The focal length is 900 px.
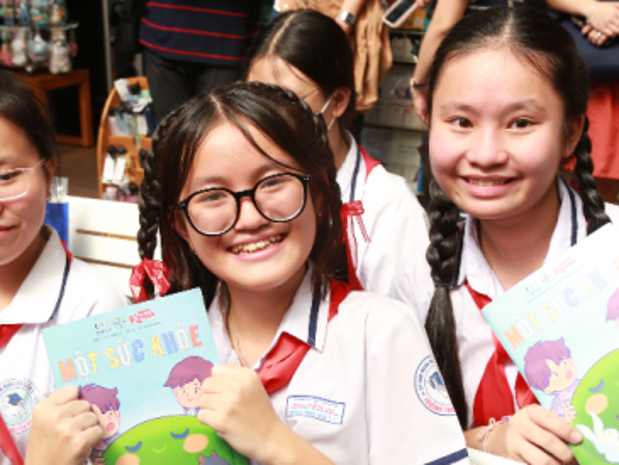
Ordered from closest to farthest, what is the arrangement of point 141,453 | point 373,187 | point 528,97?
point 141,453 → point 528,97 → point 373,187

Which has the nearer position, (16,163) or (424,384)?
(424,384)

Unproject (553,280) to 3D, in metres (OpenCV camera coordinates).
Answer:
(0.33, 0.07, 1.23)

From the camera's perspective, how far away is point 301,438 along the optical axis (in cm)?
113

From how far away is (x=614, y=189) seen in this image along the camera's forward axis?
3413mm

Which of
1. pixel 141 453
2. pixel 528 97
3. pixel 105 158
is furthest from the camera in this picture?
pixel 105 158

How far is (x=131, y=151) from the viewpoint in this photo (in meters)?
3.94

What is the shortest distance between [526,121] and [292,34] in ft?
2.91

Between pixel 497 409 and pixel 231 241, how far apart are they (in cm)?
50

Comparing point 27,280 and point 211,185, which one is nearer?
point 211,185

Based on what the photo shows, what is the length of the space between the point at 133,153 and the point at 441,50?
2.67 m

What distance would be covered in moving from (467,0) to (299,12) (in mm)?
990

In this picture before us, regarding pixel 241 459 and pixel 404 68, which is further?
pixel 404 68

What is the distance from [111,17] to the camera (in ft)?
19.9

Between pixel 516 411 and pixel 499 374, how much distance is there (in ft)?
0.20

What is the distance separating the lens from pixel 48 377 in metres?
1.50

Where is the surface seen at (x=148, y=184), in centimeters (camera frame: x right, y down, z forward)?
(-25, -7, 136)

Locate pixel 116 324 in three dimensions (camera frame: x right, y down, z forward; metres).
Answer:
(-0.24, 0.12, 1.13)

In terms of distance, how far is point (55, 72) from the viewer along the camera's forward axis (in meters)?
5.62

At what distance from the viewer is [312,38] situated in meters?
2.12

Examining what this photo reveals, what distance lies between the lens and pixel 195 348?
3.76 ft

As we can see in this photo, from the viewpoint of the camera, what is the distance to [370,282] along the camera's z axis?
1.90m

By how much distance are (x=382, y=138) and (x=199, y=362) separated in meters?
3.36
